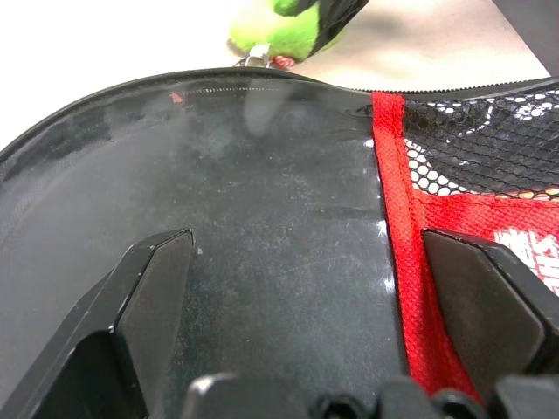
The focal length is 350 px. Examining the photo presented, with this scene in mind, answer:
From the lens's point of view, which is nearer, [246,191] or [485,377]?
[485,377]

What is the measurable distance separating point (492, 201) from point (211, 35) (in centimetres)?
19.3

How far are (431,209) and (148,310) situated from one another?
3.37 inches

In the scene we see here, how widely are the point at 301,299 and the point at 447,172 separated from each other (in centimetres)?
6.4

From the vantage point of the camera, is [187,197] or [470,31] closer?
[187,197]

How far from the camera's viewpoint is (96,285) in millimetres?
67

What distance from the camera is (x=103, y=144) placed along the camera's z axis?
13.9cm

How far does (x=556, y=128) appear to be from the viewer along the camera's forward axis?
111mm

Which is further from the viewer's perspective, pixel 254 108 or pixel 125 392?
pixel 254 108

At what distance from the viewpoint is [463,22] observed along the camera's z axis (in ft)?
0.644

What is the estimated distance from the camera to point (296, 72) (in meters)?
0.185

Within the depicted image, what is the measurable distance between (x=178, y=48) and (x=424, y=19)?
152 mm

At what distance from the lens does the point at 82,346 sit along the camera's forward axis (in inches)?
2.19

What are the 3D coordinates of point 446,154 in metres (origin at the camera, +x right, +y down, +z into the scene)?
(0.057, -0.020, 0.116)

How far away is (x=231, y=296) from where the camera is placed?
0.102 m

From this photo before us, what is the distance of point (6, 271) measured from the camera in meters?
0.112

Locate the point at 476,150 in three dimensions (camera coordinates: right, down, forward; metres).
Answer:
(0.067, -0.021, 0.115)

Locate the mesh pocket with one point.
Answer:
(489, 148)
